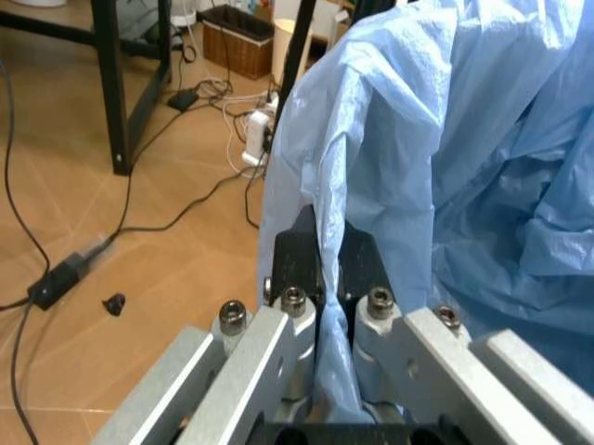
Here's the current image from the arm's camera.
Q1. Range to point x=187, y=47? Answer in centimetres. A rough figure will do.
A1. 198 centimetres

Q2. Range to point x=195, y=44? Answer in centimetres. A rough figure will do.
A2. 204 centimetres

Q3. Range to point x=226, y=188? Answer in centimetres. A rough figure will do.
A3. 117 centimetres

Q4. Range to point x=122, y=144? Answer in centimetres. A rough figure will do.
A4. 102 centimetres

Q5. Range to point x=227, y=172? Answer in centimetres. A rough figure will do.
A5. 123 centimetres

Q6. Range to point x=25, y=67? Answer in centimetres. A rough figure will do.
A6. 140 centimetres

